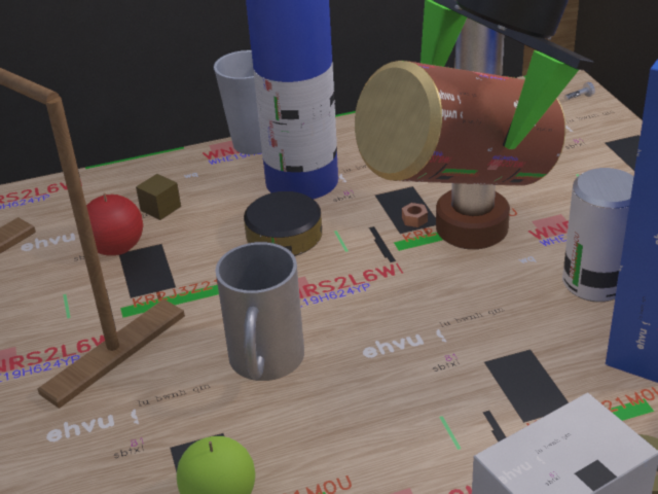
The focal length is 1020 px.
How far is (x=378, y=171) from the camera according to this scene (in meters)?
0.570

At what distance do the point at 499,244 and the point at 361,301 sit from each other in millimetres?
174

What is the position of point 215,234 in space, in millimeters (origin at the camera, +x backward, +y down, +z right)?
(-1146, -14, -128)

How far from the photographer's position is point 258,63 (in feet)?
3.613

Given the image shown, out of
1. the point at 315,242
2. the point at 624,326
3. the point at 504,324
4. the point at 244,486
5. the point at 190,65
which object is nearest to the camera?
the point at 244,486

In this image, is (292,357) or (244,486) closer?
(244,486)

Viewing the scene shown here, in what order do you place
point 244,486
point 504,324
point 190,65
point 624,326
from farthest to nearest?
point 190,65 → point 504,324 → point 624,326 → point 244,486

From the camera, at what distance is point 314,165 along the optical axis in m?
1.164

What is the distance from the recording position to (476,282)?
3.459 feet

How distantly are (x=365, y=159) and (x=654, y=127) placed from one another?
0.316 metres

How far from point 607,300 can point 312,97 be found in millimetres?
378

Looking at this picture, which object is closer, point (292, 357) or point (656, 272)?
point (656, 272)

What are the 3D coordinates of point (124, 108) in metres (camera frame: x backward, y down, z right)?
(-1.441, -0.195, -0.288)

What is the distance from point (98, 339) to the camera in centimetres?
101.5

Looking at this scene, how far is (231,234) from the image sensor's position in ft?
3.754

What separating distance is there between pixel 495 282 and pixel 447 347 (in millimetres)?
111

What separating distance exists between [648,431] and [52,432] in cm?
52.5

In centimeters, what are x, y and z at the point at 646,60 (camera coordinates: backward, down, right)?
(-259.1, -47.4, 80.5)

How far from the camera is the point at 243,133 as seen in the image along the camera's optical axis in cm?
125.5

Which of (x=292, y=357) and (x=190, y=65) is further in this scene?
(x=190, y=65)

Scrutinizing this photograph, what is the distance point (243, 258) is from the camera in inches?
37.51

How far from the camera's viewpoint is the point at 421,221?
113.5cm

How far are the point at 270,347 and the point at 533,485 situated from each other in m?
0.352
